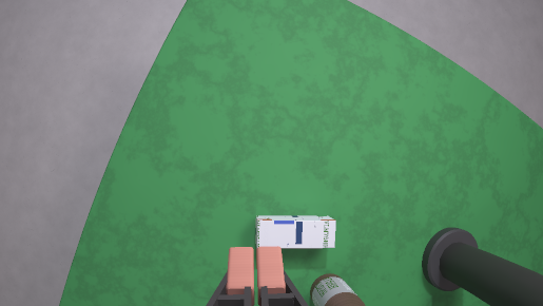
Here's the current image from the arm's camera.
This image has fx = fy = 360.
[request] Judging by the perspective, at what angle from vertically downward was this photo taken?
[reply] around 6 deg
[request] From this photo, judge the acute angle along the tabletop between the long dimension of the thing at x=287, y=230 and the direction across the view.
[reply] around 1 deg
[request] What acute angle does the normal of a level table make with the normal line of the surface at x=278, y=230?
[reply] around 0 deg
